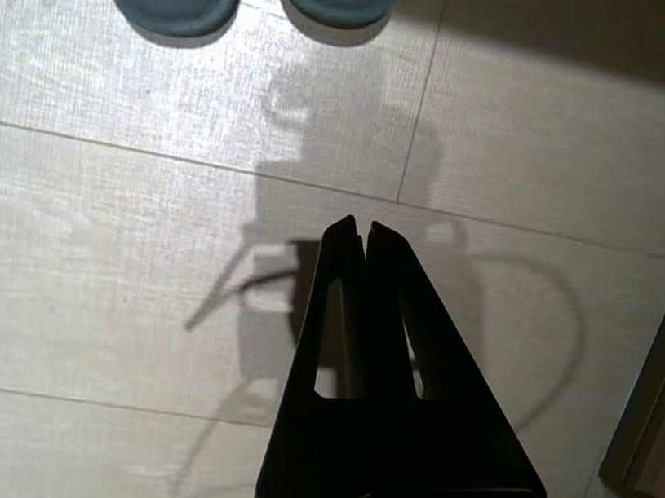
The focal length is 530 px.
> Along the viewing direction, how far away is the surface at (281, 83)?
35.9 centimetres.
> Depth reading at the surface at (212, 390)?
40.3 centimetres.
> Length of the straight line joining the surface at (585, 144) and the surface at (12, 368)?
45.6 centimetres.
